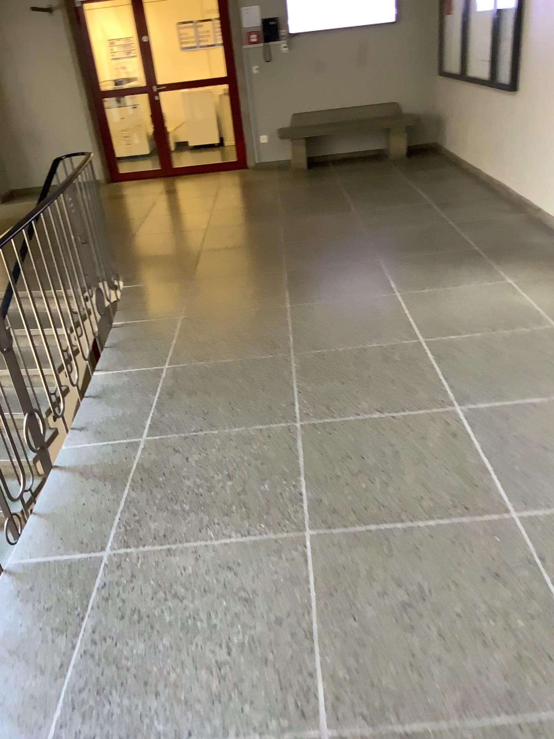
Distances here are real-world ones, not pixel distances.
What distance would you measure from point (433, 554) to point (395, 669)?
42 cm

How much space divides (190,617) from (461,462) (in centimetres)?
114

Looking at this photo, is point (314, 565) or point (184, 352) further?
point (184, 352)

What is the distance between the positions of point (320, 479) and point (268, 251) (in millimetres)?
2863

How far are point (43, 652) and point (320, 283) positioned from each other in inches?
114

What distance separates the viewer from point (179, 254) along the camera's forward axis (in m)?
4.99

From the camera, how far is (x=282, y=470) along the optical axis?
7.84 ft

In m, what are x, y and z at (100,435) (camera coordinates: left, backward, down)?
(0.78, -2.75, 0.33)

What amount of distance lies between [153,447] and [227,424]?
1.12 feet

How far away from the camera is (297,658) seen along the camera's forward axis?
1.65m

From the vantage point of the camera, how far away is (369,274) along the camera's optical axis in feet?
13.6

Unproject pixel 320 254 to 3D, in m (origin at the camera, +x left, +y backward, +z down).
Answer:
(-0.34, -4.64, -0.81)

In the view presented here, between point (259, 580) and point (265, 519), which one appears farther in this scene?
point (265, 519)

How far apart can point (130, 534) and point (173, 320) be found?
1.89 metres

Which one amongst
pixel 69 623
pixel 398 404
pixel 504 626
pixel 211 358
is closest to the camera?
pixel 504 626

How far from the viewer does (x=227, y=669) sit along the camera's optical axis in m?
1.65

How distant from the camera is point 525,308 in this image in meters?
3.43

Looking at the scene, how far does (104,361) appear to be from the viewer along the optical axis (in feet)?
11.2

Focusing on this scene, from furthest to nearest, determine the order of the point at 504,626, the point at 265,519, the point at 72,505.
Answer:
the point at 72,505 > the point at 265,519 > the point at 504,626

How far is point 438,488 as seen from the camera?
2.19m

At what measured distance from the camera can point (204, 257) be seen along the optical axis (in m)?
4.87

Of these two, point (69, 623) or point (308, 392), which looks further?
point (308, 392)

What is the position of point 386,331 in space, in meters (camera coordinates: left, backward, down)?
(-0.61, -3.36, -0.16)
